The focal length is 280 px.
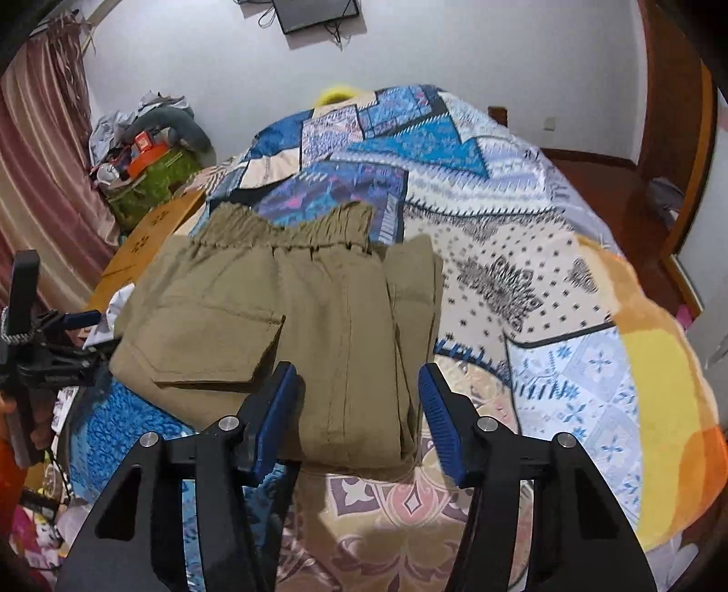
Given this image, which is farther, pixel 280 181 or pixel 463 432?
pixel 280 181

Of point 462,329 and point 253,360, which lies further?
point 462,329

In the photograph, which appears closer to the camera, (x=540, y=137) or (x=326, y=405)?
(x=326, y=405)

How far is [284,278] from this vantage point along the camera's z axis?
0.547 feet

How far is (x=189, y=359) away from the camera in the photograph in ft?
0.449

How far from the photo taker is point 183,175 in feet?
4.498

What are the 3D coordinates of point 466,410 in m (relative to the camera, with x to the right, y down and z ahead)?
(0.035, 0.034, 0.079)

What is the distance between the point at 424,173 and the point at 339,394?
1.282ft

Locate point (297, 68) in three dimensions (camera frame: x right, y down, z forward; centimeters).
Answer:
(-31.6, -127.1, 110.7)

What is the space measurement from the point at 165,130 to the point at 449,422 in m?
1.914

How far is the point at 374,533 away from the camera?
87mm

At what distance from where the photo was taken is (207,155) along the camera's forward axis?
59.15 inches

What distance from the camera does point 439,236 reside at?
1.063 feet

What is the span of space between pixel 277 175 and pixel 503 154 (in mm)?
539

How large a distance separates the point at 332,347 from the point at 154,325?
13.2 cm

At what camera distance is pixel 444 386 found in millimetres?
92

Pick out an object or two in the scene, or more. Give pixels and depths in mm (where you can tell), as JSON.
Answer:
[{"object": "khaki pants", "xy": [291, 315], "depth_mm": 145}, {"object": "patchwork bedspread", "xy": [523, 254], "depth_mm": 275}, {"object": "dark screen", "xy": [319, 13]}]

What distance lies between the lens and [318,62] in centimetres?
108.1
